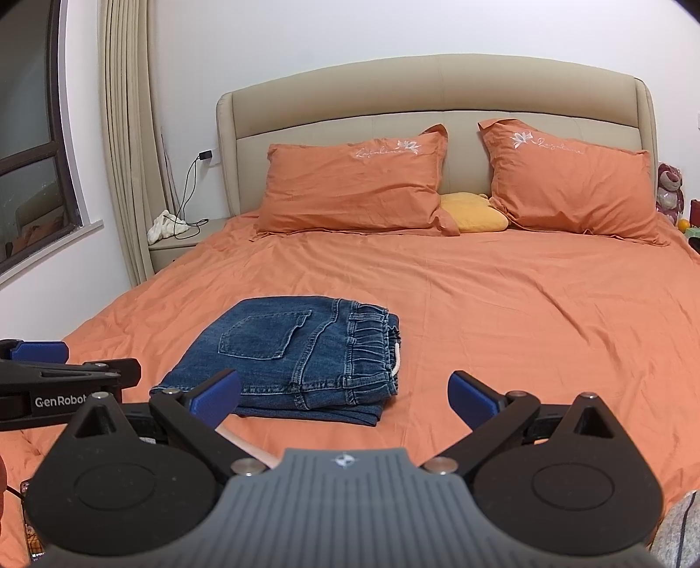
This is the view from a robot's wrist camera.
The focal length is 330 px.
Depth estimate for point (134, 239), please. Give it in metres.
The depth is 1.373 m.

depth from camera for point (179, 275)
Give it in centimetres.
The camera is 87.1 cm from point (179, 275).

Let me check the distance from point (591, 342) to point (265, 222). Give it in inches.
approx 40.8 in

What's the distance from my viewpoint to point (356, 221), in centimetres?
Depth: 99.2 cm.

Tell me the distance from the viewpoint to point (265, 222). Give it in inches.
Around 43.7 in.

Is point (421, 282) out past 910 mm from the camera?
No.

